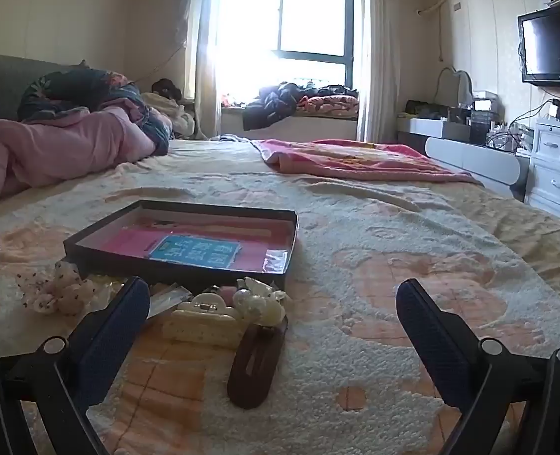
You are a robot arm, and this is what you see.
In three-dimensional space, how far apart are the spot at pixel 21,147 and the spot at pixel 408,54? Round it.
The spot at pixel 21,147 and the spot at pixel 408,54 are 333 cm apart.
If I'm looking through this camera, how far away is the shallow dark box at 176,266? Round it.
The camera is separated from the shallow dark box at 176,266 by 32 cm.
